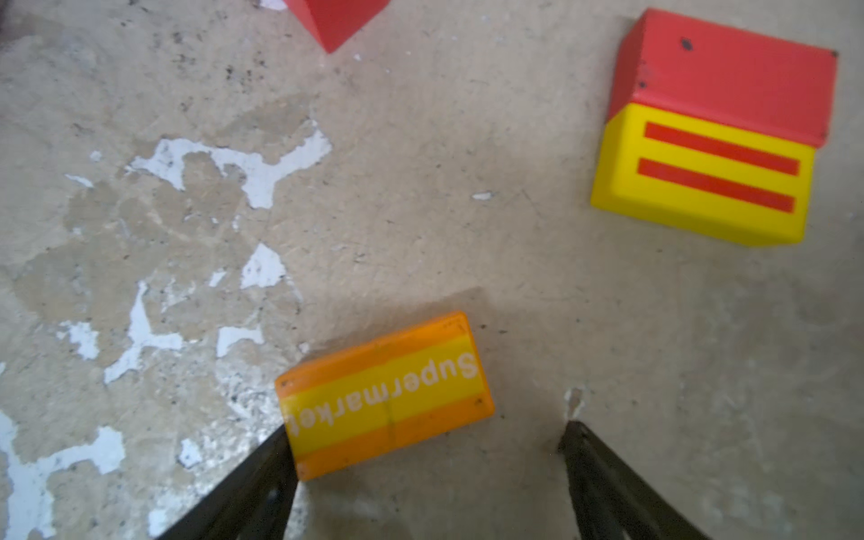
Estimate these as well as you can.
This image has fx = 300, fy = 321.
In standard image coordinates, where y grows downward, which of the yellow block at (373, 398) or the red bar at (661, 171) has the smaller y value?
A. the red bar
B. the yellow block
A
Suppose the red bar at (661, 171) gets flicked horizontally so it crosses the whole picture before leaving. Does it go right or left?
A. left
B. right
A
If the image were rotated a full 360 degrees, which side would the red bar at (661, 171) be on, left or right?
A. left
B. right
B
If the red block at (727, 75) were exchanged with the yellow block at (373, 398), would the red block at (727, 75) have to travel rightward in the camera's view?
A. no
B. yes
A
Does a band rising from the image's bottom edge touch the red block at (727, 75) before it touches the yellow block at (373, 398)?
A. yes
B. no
B
